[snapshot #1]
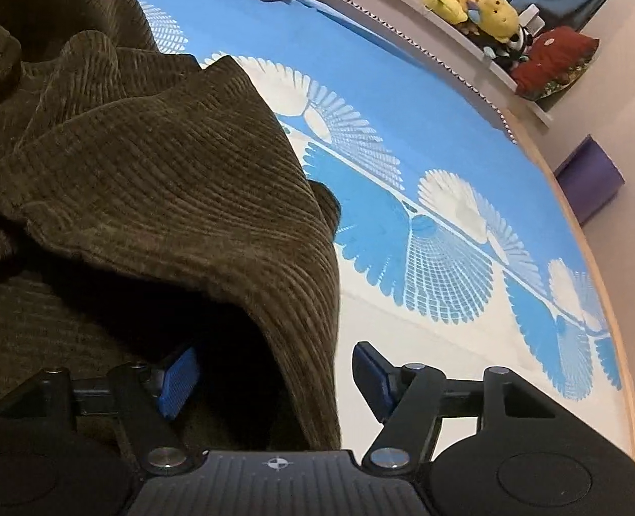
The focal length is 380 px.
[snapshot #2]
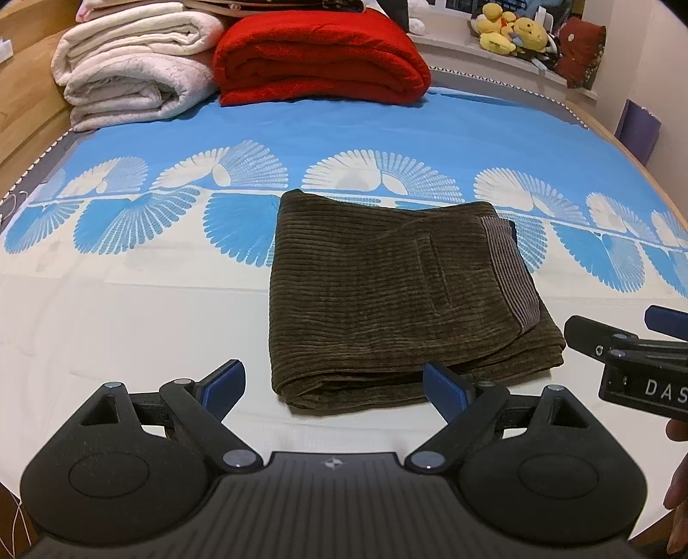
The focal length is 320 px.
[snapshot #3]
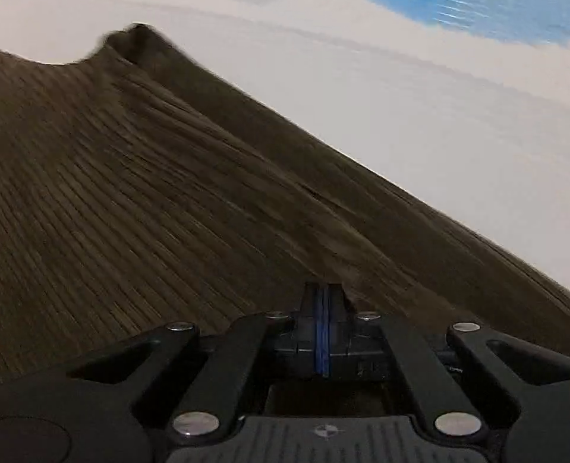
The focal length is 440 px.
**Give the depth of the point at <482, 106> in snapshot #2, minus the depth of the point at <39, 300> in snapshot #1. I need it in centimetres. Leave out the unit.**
66.4

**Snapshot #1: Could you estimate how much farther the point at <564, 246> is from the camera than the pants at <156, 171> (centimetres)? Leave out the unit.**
49.3

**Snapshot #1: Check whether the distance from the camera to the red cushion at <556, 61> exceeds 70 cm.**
yes

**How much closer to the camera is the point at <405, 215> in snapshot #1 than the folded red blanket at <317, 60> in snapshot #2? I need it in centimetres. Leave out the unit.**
25.1

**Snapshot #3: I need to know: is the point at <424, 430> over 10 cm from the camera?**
no

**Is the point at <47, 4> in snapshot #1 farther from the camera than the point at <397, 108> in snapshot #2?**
no

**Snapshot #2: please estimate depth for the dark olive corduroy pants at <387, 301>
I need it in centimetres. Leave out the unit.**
32.0

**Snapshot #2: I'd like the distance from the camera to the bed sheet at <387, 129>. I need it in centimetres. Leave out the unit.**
65.1

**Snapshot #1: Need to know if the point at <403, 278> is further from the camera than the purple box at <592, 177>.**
no

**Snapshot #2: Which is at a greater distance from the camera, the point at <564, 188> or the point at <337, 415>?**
point at <564, 188>

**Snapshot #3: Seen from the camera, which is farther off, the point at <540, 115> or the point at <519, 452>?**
point at <540, 115>

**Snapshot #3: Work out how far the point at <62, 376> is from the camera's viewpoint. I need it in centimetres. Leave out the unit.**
7.0

